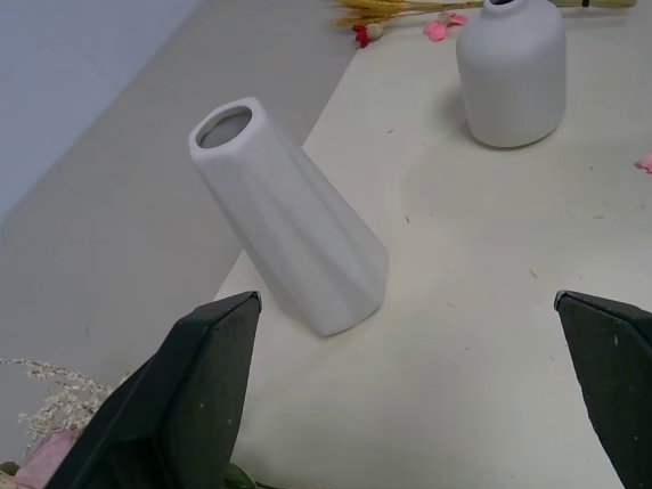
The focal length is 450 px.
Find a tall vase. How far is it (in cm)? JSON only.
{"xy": [293, 222], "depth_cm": 23.5}
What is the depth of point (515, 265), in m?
0.283
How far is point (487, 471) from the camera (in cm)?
22.4
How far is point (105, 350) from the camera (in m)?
0.362
